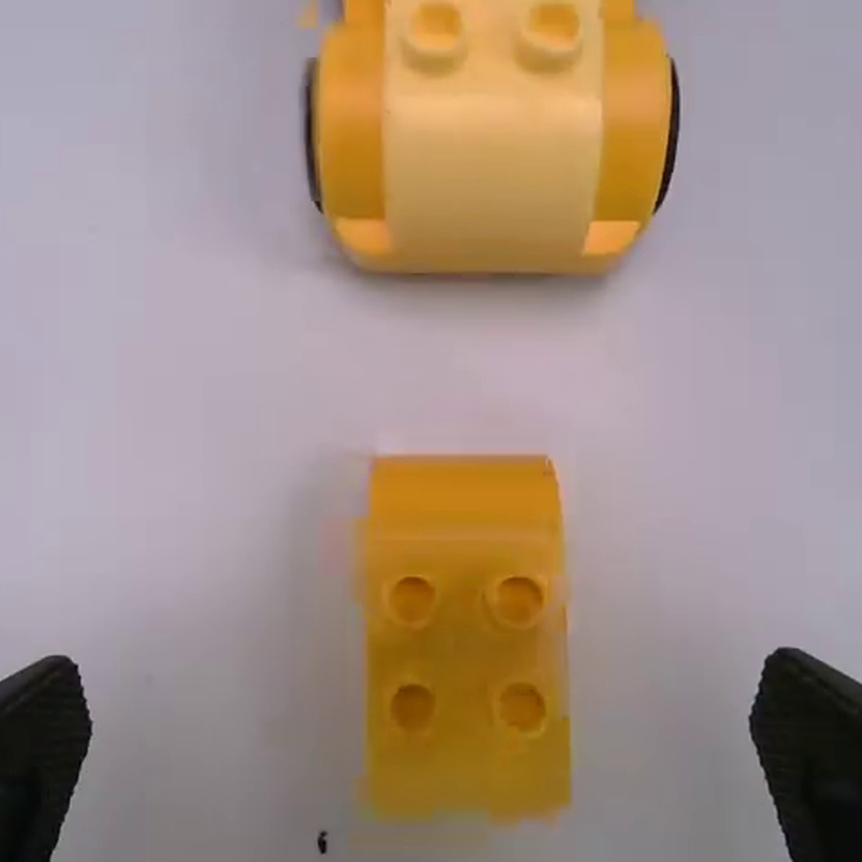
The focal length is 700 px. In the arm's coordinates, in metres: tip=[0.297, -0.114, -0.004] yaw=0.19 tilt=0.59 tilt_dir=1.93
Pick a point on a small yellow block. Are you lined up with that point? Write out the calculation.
Small yellow block: pixel (467, 674)
Going straight down, the gripper lands at: (432, 673)
Gap right in the picture ≈ 0.005 m
Gap up in the picture ≈ 0.000 m
Picture right, in the arm's axes = (cos(yaw), sin(yaw)) = (cos(0.19), sin(0.19)) = (0.982, 0.189)
Picture up, in the arm's axes = (-sin(yaw), cos(yaw)) = (-0.189, 0.982)
Move = gap right * picture right + gap up * picture up = 0.005 * (0.982, 0.189) + 0.000 * (-0.189, 0.982) = (0.005, 0.001) m
New position = tip + move = (0.297, -0.114) + (0.005, 0.001) = (0.302, -0.113) m
Length of the move = sqrt(0.005^2 + 0.001^2) = 0.005 m
Lined up (within 0.02 m)? 0.005 < 0.02, so yes
